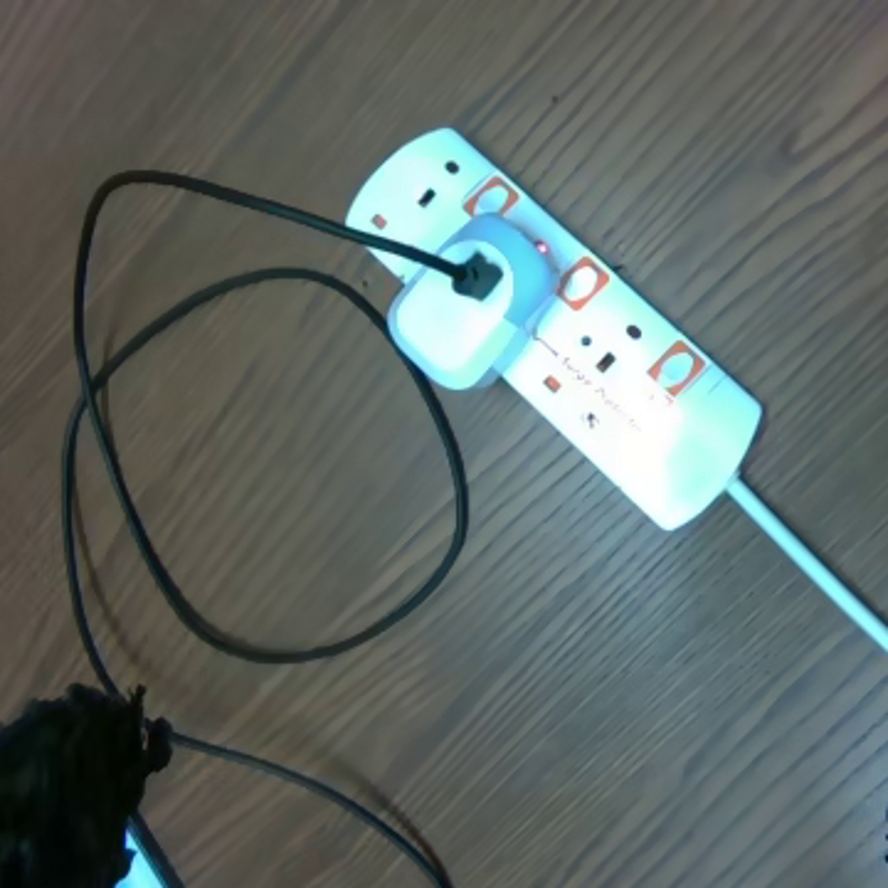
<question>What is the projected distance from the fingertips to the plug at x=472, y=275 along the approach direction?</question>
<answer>226 millimeters</answer>
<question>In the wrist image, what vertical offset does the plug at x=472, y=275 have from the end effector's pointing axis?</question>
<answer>up: 3 millimeters</answer>
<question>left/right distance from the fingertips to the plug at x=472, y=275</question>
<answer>left: 25 millimeters</answer>
